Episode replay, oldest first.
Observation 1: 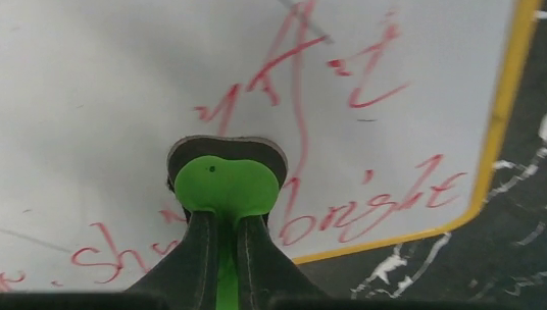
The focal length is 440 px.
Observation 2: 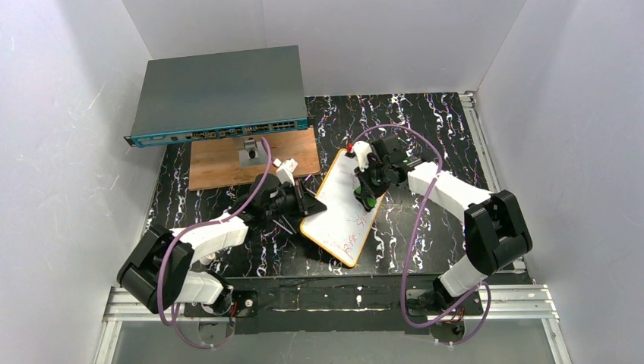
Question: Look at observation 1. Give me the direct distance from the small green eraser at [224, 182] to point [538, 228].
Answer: 16.5 cm

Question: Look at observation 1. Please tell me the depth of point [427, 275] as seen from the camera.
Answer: 22.2 cm

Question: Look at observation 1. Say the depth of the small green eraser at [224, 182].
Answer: 12.5 cm

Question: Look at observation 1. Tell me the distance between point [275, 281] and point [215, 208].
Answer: 4.8 cm

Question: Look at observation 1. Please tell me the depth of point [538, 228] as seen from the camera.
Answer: 21.4 cm

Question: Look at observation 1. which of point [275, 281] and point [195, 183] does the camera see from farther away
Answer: point [195, 183]

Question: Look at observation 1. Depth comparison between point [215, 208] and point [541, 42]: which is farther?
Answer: point [541, 42]

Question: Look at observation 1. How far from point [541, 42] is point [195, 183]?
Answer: 15.9 cm

